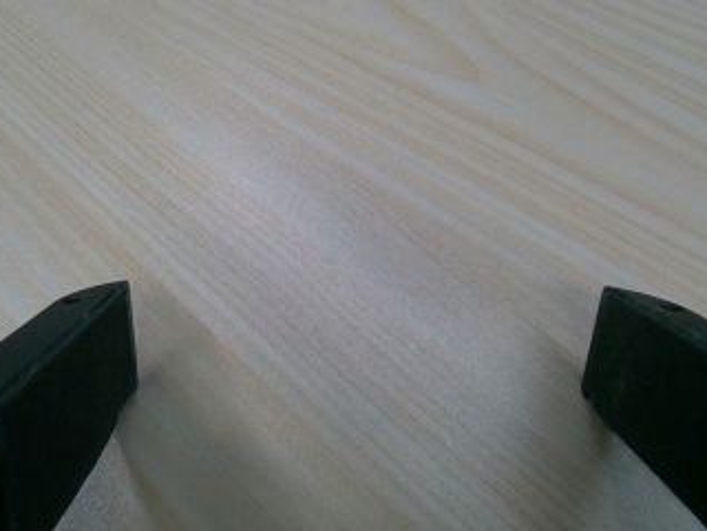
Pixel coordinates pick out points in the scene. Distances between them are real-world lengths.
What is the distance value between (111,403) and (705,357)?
84 millimetres

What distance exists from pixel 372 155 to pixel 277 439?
7.4cm

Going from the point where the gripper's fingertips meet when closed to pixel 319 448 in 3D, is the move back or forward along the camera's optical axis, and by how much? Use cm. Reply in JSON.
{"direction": "back", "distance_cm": 2.0}

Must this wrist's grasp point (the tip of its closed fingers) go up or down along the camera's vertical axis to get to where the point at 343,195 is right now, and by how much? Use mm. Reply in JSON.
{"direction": "up", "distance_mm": 24}

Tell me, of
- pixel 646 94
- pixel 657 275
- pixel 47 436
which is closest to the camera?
pixel 47 436

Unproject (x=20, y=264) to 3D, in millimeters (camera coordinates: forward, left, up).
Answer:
(104, 77, 0)

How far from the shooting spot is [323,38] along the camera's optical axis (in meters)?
0.146

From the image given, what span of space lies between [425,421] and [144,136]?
9.9cm

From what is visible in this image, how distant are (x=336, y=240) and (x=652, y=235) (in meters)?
0.076

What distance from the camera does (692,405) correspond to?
0.070 meters

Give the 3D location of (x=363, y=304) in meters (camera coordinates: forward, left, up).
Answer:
(0.107, -0.002, -0.009)

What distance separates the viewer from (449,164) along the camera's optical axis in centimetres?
12.7

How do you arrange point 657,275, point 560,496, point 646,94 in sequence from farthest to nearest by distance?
1. point 646,94
2. point 657,275
3. point 560,496

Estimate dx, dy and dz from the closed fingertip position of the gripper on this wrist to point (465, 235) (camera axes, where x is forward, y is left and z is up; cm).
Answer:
(0.5, -2.8, 1.4)

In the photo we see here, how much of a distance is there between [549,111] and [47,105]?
0.140 meters

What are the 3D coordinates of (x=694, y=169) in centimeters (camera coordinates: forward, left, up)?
(13.2, -8.8, 2.5)

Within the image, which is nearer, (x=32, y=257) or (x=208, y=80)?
(x=32, y=257)

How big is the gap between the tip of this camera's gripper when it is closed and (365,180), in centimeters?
3.0

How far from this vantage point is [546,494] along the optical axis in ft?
0.303

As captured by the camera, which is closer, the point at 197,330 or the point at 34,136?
the point at 197,330

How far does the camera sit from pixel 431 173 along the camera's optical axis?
12.5 cm

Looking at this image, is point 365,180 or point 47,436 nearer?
point 47,436

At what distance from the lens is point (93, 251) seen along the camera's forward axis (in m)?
0.107

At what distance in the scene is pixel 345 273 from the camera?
11.0 centimetres

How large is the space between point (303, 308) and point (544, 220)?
0.063 metres

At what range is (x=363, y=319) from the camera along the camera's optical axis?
10.5 centimetres

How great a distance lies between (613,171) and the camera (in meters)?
0.130
